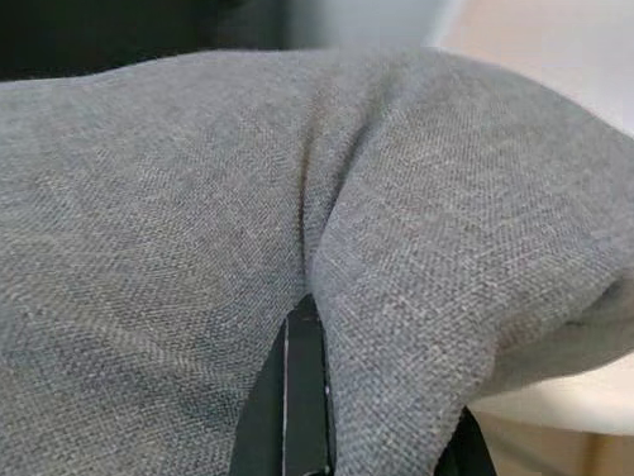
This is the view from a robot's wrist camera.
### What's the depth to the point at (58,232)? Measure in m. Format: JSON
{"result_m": 0.094}

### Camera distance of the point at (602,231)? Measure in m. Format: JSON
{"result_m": 0.092}

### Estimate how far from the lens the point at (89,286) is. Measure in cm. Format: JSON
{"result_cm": 8.8}

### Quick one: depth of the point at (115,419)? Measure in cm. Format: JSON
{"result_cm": 8.0}

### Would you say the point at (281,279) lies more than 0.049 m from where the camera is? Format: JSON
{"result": true}

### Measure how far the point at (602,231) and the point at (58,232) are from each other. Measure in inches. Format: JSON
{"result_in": 3.9}

